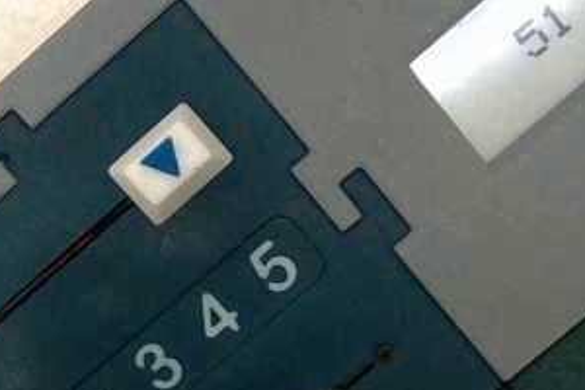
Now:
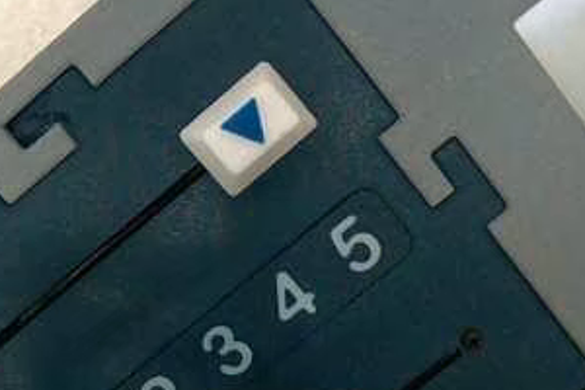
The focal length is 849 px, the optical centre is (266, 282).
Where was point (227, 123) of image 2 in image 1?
[146, 159]
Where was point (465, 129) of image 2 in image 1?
[369, 161]
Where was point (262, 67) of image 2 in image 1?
[181, 108]
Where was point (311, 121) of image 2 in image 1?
[225, 156]
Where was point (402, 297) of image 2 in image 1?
[319, 314]
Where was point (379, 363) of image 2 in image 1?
[299, 376]
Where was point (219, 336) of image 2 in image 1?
[151, 353]
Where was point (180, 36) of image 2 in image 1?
[108, 82]
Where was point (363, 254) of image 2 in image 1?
[280, 276]
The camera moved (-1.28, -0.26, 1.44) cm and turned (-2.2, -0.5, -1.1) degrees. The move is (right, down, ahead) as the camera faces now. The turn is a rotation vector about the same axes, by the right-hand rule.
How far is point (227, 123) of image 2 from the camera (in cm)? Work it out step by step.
Same point in image 1: (146, 159)
Lens distortion: small
With the camera's turn undone = (146, 159) rotated by (2.2, 0.5, 1.1) degrees = (156, 123)
Disparity in x = 156 − 227 = -71 px
Pixels from centre = 156 − 266 = -110 px
Depth = (focal length × move right − pixels from centre × move ahead) ÷ disparity = (849 × (-1.28) − (-110) × 1.44) ÷ (-71) = (-1086.72 − (-158.4)) ÷ (-71) = -928.32 ÷ (-71) = 13.1 cm
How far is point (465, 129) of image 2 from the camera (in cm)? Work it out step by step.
Same point in image 1: (369, 161)
Lens distortion: small
With the camera's turn undone = (369, 161) rotated by (2.2, 0.5, 1.1) degrees = (380, 129)
Disparity in x = 380 − 465 = -85 px
Pixels from centre = 380 − 266 = 114 px
Depth = (focal length × move right − pixels from centre × move ahead) ÷ disparity = (849 × (-1.28) − 114 × 1.44) ÷ (-85) = (-1086.72 − 164.16) ÷ (-85) = -1250.88 ÷ (-85) = 14.7 cm
